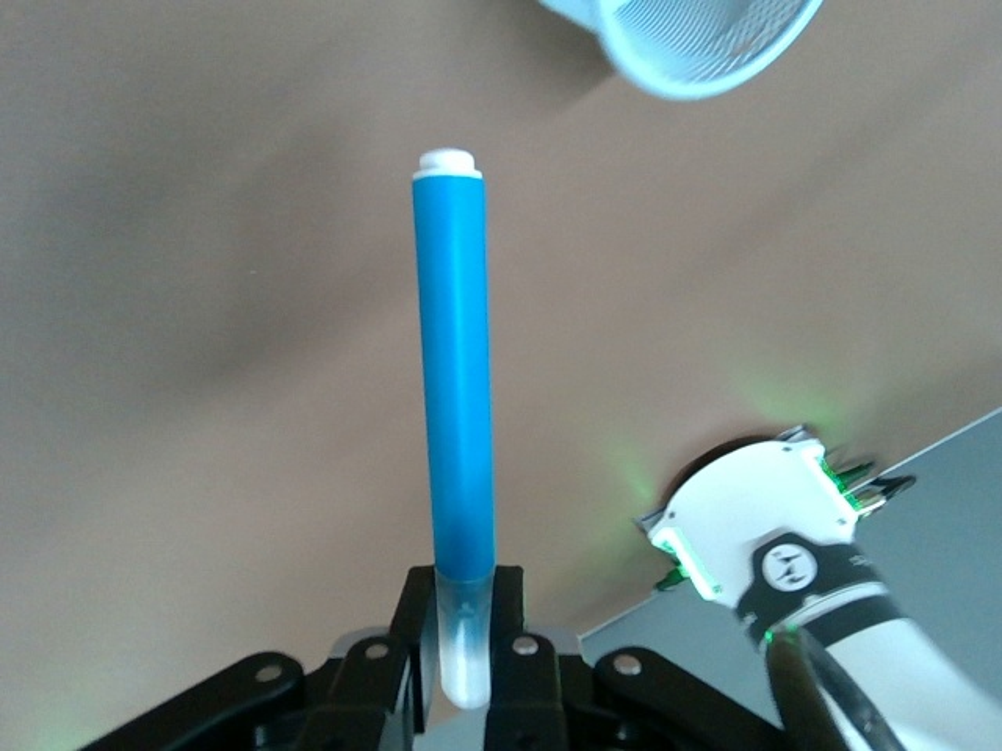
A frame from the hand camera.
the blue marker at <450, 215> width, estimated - 1.4 centimeters
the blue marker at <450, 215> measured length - 13.2 centimeters
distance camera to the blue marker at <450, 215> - 12.2 centimeters
